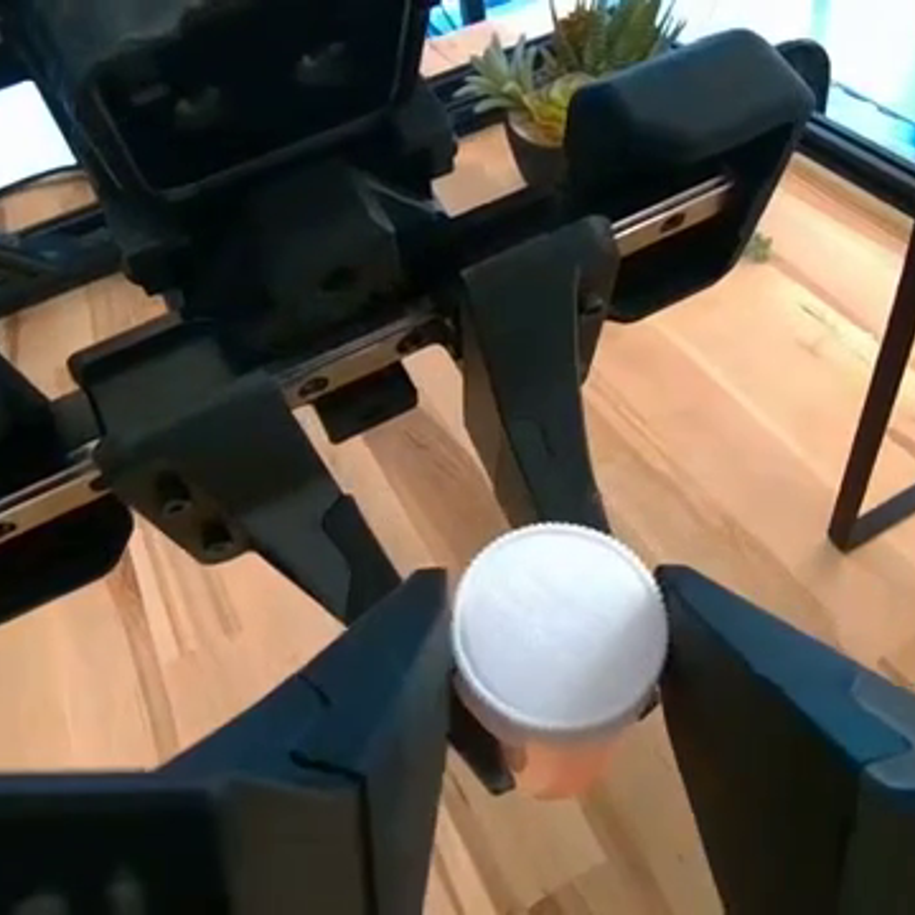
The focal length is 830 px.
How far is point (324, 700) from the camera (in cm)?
6.9
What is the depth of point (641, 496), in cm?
40.2
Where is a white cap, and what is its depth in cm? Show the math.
Pixel: (557, 598)
Endpoints: (560, 524), (560, 738)
Span in pixels = 738 - 524 = 214 px
True span ≈ 2.6 cm
Depth = focal length × true span / span in pixels = 830 × 2.6 / 214 = 10.1 cm
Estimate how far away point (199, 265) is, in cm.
14.8
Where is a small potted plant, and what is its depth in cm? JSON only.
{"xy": [512, 85], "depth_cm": 52.4}
